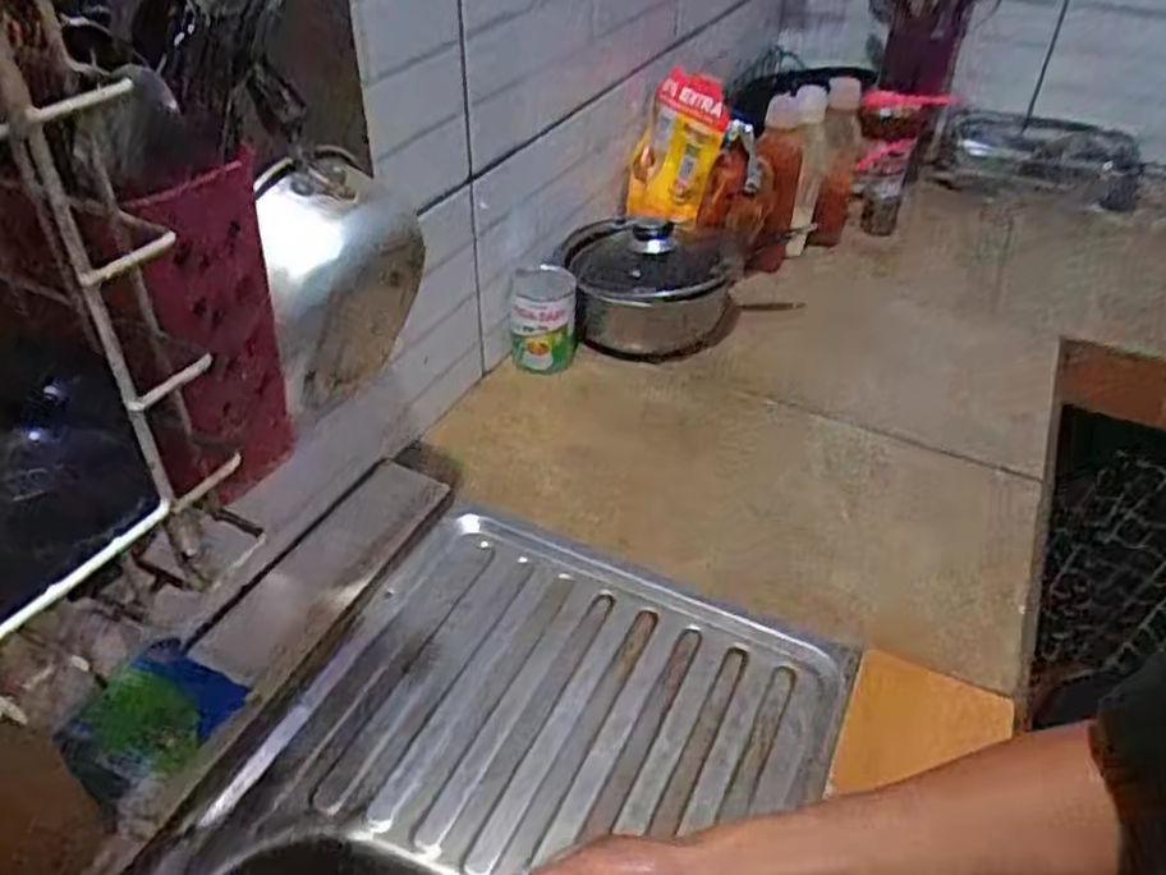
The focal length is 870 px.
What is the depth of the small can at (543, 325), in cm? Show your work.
Edge pixels: (543, 263), (543, 374)
Physical size ≈ 12.9 cm
Size in pixels = 374 − 263 = 111 px
Depth = focal length × physical size / size in pixels = 870 × 12.9 / 111 = 101.1 cm
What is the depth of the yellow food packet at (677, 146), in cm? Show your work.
Edge pixels: (704, 74), (654, 219)
Physical size ≈ 19.7 cm
Size in pixels = √((704 − 654)² + (219 − 74)²) = 153 px
Depth = focal length × physical size / size in pixels = 870 × 19.7 / 153 = 112.0 cm
